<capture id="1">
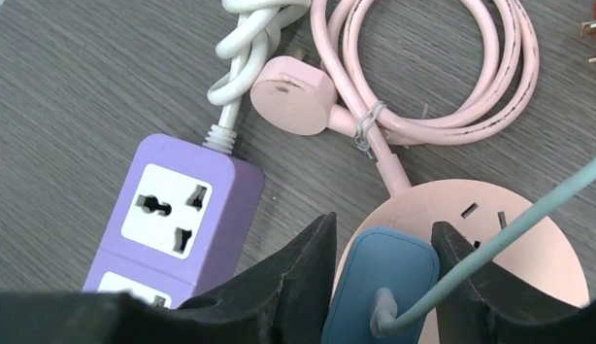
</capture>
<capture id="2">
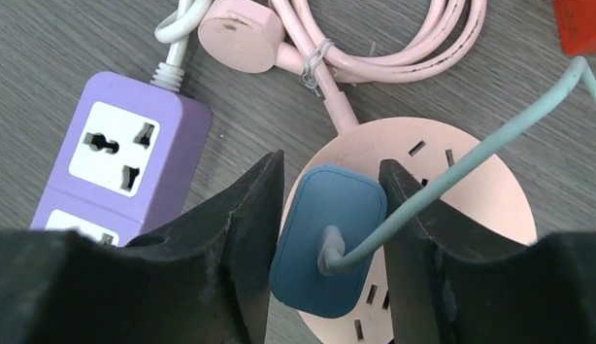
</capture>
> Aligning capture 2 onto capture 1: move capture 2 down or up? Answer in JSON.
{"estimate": "down"}
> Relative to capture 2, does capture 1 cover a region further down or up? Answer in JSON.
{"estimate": "up"}
